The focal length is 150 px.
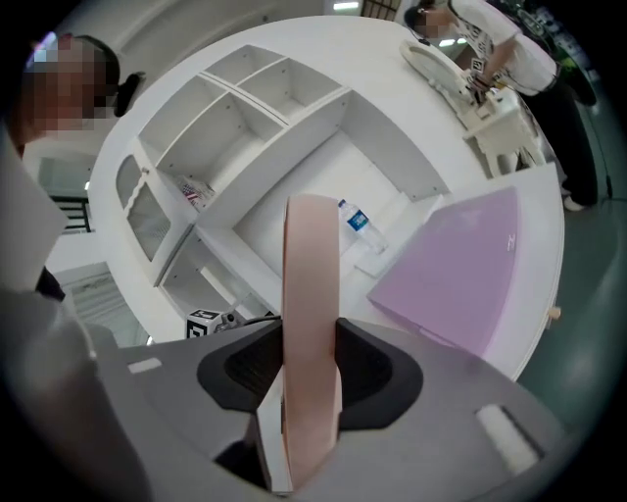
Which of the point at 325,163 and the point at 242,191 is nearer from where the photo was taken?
the point at 242,191

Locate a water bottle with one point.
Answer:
(358,223)

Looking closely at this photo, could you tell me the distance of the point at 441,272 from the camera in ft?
0.650

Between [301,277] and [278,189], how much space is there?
0.623 meters

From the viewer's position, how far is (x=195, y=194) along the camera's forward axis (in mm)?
428

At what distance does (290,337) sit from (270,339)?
1.5 cm

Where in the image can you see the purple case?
(460, 275)

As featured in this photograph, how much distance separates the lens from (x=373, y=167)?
0.633 metres

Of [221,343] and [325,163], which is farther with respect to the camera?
[325,163]

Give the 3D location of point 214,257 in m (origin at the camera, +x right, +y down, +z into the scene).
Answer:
(-0.456, 0.044, 0.612)

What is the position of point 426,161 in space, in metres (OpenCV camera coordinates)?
(0.396, -0.301, 0.394)

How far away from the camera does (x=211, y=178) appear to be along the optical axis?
590 millimetres

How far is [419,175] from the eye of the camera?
0.466m

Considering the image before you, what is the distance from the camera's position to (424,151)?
383 mm

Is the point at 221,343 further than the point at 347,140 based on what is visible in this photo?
No

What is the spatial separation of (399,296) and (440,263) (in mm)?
95

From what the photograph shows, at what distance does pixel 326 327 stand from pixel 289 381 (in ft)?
0.177

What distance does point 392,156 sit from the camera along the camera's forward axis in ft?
1.656

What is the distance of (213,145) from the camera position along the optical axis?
0.497 meters
